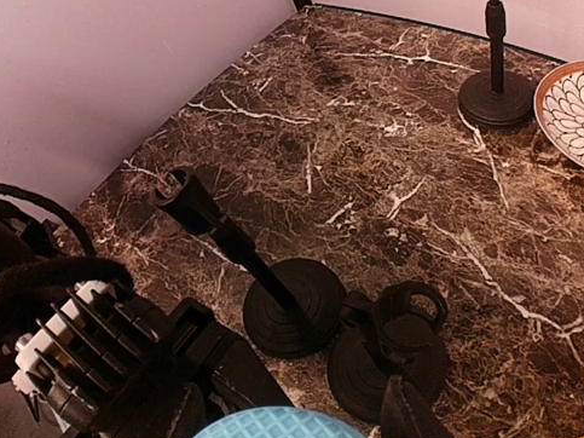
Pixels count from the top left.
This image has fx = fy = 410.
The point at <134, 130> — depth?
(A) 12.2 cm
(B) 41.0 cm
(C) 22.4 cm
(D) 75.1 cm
D
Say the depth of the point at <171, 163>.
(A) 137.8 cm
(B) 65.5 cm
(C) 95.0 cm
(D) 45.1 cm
B
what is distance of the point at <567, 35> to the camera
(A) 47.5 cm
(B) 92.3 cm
A
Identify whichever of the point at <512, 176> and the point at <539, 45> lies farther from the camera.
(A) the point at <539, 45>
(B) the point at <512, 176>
A
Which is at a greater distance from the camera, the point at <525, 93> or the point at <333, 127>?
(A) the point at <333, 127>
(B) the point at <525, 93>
A
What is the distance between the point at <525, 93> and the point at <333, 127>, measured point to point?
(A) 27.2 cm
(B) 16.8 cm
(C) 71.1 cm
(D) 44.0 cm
A
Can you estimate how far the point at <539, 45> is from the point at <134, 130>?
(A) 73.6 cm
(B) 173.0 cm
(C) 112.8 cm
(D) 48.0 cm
A
